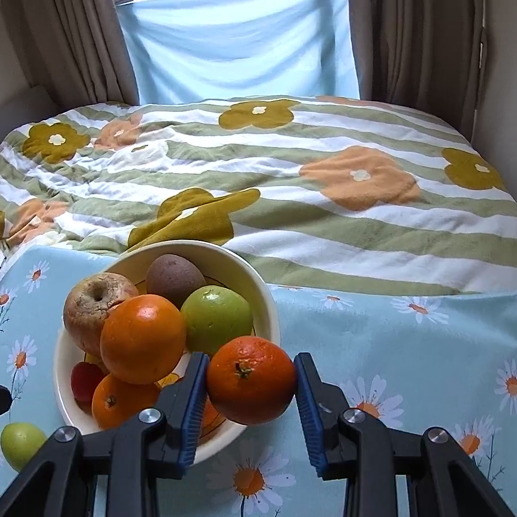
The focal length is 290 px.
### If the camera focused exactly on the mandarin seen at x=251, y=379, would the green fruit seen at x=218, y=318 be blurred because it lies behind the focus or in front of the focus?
Behind the focus.

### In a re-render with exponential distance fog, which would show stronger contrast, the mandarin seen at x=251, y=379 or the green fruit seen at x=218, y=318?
The mandarin.

